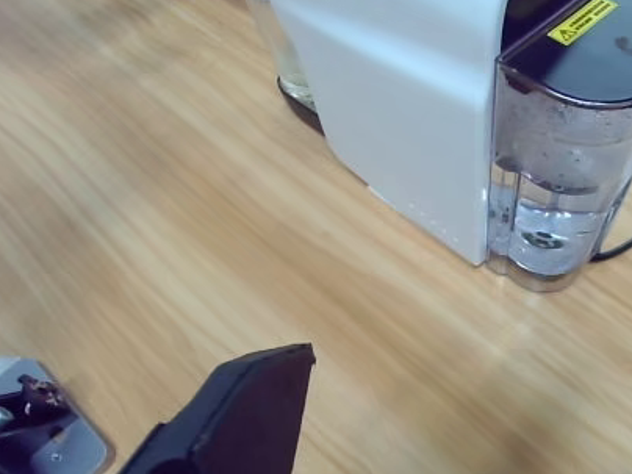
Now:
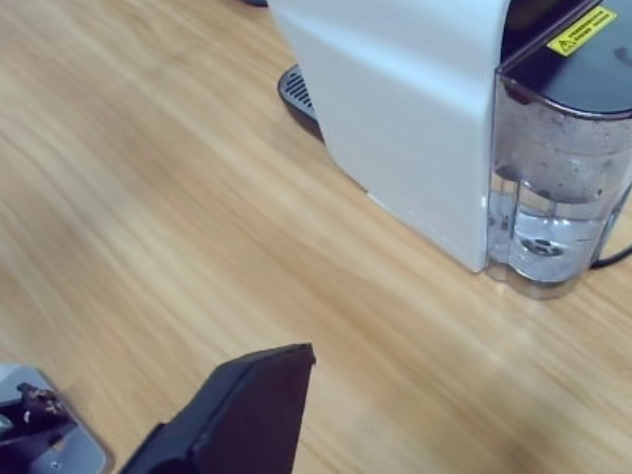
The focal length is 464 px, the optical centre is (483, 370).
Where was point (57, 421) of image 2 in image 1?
[58, 413]
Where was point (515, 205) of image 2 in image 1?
[516, 197]
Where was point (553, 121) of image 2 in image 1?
[553, 110]
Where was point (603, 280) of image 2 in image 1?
[603, 273]
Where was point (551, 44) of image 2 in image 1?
[552, 33]
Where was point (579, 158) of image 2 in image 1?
[580, 148]
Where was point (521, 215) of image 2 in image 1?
[522, 207]
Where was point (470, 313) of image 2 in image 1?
[470, 306]
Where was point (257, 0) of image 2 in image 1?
out of view
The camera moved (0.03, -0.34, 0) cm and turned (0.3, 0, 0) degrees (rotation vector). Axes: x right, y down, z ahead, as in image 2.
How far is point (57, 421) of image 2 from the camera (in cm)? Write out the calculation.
Same point in image 1: (58, 413)
Lens distortion: too large to triangulate
Depth ≈ 29.4 cm
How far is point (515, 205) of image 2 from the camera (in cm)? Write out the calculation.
Same point in image 1: (516, 197)
Lens distortion: small
Without the rotation = (516, 197) rotated by (-0.3, 0, 0) degrees = (516, 200)
Disparity in y = 200 - 205 = -5 px, too small to triangulate
Depth ≈ 29.0 cm
